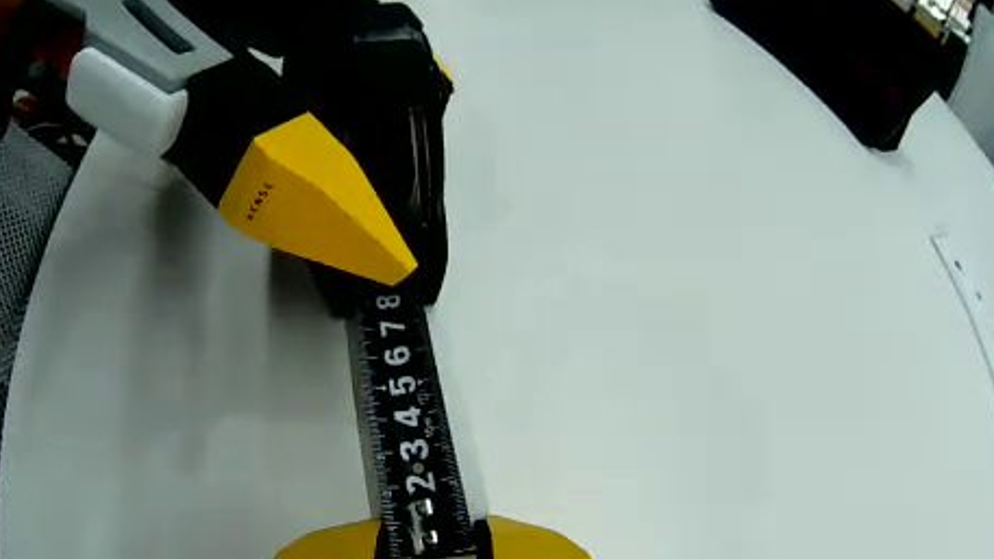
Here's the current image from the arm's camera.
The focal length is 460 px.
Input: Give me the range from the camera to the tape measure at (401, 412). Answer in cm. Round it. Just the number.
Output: 12
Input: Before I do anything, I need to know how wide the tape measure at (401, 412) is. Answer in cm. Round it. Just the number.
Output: 2
